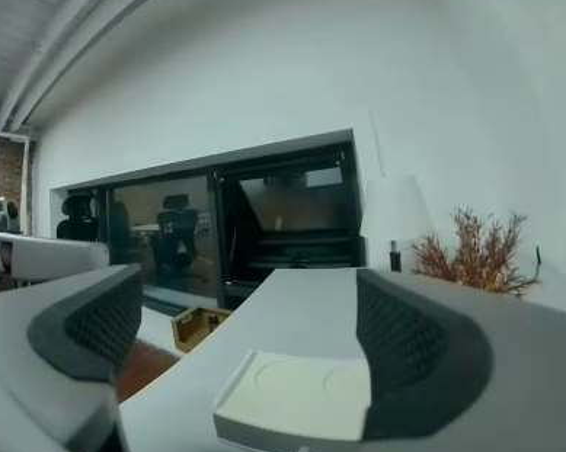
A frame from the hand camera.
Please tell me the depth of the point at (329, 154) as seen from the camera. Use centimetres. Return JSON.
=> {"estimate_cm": 116.2}
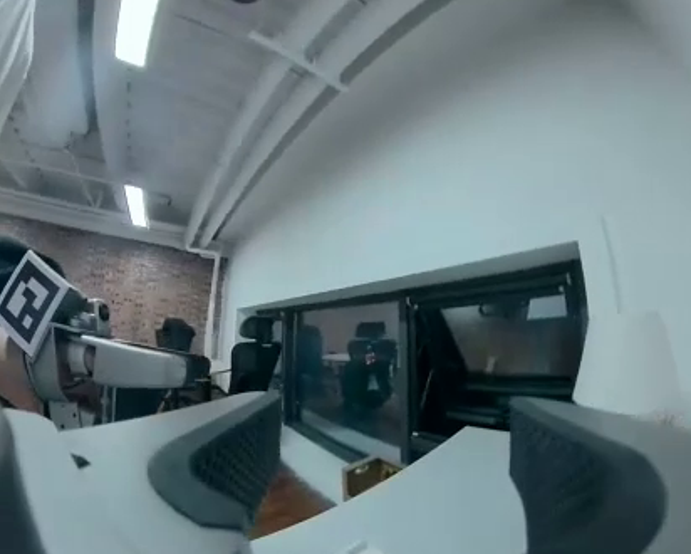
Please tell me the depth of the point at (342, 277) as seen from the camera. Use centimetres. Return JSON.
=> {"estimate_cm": 148.3}
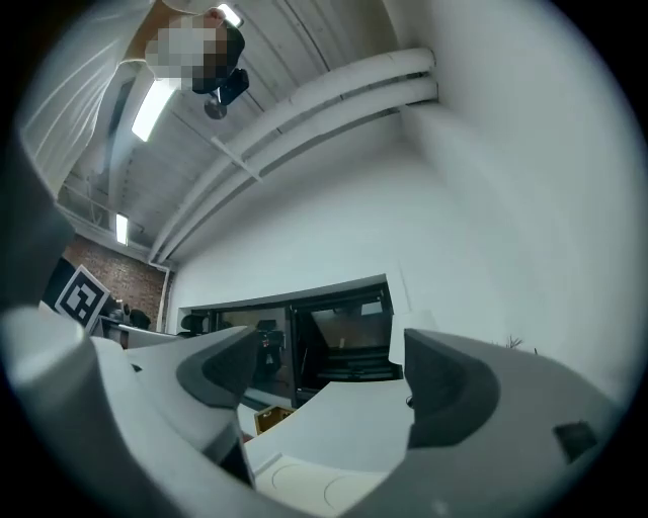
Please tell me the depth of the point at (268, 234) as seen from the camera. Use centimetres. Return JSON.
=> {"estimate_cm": 144.9}
